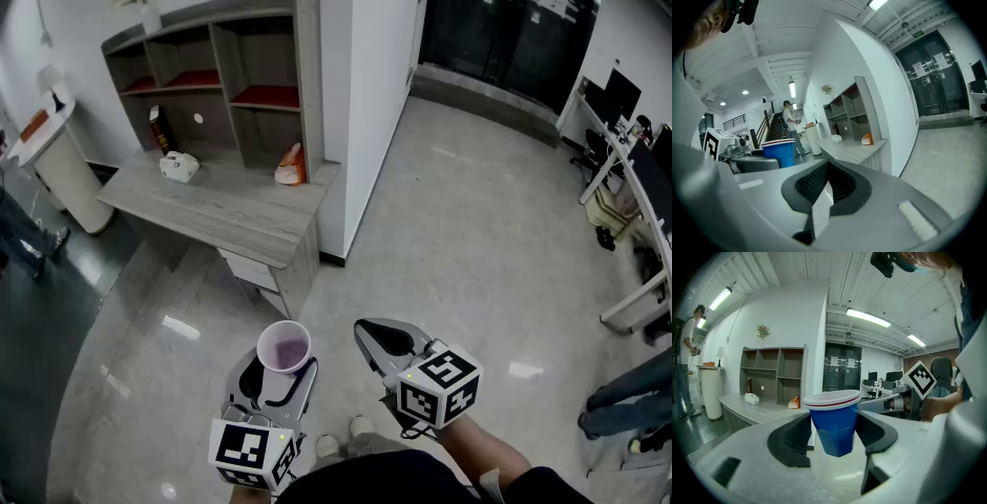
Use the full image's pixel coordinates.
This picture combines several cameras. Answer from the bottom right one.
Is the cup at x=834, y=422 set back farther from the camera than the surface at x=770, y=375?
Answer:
No.
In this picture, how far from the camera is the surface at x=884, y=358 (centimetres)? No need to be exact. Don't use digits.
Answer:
Three hundred sixty-nine centimetres.
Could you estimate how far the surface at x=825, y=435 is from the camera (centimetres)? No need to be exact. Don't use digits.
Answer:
Seven centimetres.
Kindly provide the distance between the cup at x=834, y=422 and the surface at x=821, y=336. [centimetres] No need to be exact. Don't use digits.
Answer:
One hundred twenty-two centimetres.
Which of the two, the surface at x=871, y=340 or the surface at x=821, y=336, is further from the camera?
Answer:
The surface at x=871, y=340.
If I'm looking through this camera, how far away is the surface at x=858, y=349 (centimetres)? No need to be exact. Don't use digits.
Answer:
Three hundred sixty-two centimetres.
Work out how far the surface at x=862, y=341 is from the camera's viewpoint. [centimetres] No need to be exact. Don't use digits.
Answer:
Three hundred twenty-five centimetres.
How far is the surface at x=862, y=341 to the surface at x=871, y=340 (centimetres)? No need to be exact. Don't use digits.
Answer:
Forty-seven centimetres.
